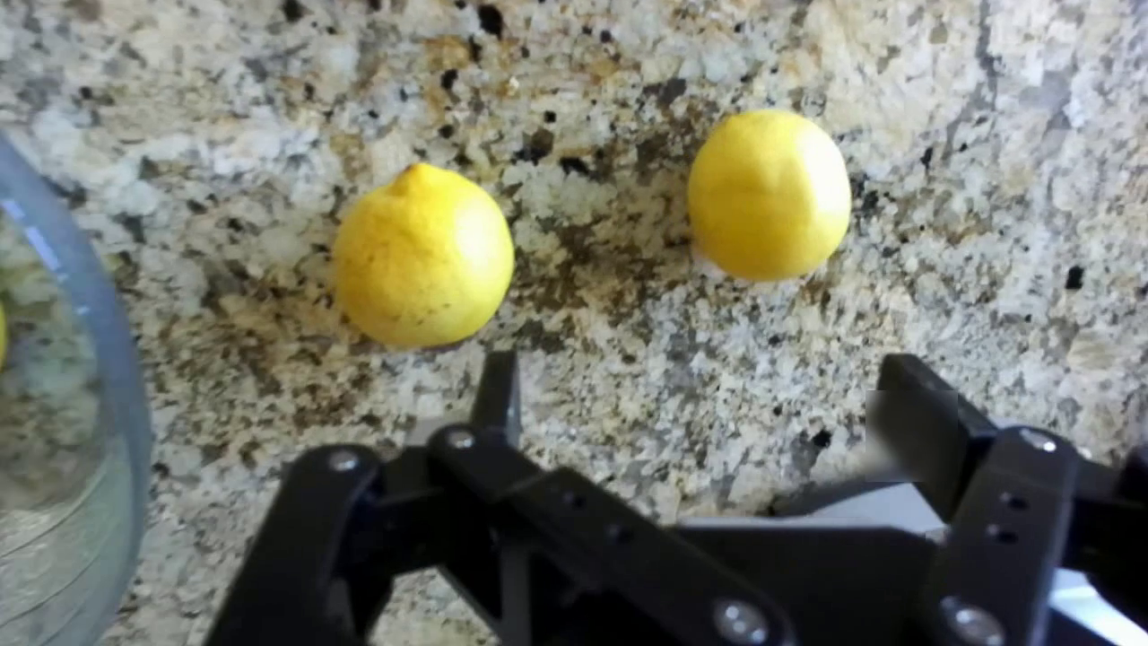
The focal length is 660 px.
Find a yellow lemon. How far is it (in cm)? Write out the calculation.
Position in the image: (424, 249)
Endpoints: (357, 326), (488, 195)
Span in the image = sqrt((488 - 357)^2 + (326 - 195)^2) = 185 px
True span ≈ 6.5 cm
Depth = focal length * true span / span in the image = 660 * 6.5 / 185 = 23.2 cm
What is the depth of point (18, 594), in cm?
28.1
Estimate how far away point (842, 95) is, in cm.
26.4
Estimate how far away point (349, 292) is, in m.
0.228
